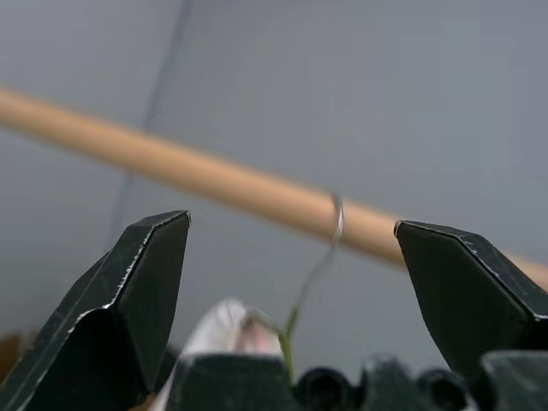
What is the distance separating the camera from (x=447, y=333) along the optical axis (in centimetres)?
8.0

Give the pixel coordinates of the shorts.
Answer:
(227, 329)

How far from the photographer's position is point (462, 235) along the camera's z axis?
0.079m

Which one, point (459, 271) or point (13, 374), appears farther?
point (459, 271)

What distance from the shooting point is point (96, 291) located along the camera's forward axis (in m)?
0.061

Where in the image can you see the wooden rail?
(196, 175)

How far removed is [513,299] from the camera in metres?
0.061

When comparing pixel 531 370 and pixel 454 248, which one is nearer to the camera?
pixel 531 370

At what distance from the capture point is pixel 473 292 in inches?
2.77

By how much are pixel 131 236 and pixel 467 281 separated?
0.244ft

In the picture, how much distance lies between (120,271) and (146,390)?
0.026 m

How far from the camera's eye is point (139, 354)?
64 mm

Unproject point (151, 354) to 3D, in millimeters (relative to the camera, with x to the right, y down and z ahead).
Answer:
(-25, 31, 69)

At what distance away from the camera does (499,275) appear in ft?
0.216

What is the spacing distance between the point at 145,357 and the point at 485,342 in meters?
0.069

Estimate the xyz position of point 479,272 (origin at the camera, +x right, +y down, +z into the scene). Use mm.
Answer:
(43, 14, 69)

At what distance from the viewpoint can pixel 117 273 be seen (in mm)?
64
